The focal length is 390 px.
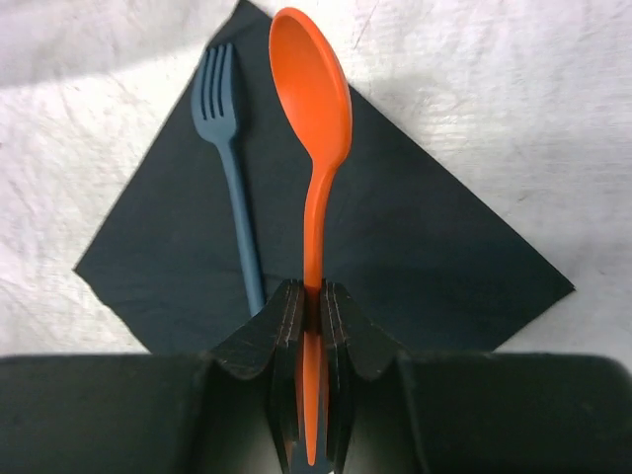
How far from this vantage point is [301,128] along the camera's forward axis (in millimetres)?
119

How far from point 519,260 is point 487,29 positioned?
0.093 m

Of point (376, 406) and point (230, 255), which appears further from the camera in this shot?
point (230, 255)

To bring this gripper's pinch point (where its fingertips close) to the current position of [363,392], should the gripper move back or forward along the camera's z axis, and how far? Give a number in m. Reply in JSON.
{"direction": "back", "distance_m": 0.106}

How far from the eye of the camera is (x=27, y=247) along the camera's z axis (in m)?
0.277

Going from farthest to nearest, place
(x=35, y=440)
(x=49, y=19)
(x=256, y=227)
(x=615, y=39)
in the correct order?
(x=49, y=19), (x=256, y=227), (x=615, y=39), (x=35, y=440)

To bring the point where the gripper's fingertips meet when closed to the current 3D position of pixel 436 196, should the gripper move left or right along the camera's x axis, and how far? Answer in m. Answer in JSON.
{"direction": "right", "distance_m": 0.056}

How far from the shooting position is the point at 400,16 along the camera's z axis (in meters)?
0.162

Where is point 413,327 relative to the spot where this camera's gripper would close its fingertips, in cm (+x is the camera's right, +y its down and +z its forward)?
(4.9, 2.4, 3.1)

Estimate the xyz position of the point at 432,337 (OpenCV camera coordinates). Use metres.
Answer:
(0.054, 0.046, 0.177)

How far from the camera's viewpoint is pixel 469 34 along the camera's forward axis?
15.4 centimetres

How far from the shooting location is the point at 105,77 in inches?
8.84

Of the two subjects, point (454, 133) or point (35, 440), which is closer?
point (35, 440)

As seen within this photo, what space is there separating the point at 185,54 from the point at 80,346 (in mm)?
212

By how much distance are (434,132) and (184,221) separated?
0.140 metres

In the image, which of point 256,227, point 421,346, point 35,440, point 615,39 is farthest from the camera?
point 256,227

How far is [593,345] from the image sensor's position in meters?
0.156

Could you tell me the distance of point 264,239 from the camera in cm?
20.1

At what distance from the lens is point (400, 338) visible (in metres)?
0.183

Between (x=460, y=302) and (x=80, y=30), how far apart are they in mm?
257

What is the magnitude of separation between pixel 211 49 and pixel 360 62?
0.075m

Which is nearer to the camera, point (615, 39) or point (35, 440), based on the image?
point (35, 440)

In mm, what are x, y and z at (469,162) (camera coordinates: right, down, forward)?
(65, -30, 161)

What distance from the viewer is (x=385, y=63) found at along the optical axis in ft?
0.548

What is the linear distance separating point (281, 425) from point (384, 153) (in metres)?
0.137

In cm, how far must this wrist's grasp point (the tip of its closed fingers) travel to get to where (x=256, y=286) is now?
6.0

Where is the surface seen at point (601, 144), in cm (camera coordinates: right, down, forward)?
(10.8, -3.4, 14.4)
